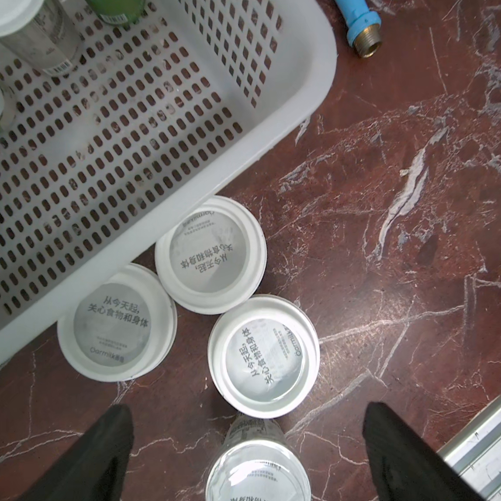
Reaching the white perforated plastic basket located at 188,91 means the fingers travel 0.052 meters left, 0.087 meters up and 0.230 meters forward.
In the end effector's own frame, reaching the blue spray nozzle takes a move of 0.096 meters right, 0.137 meters up and 0.236 meters forward.
Ignoring sideways offset, the yogurt jar located at 263,349 is ahead of the fingertips along the gripper's pointing direction by 0.083 meters.
To grasp the yogurt jar located at 263,349, the jaws have to slide right.
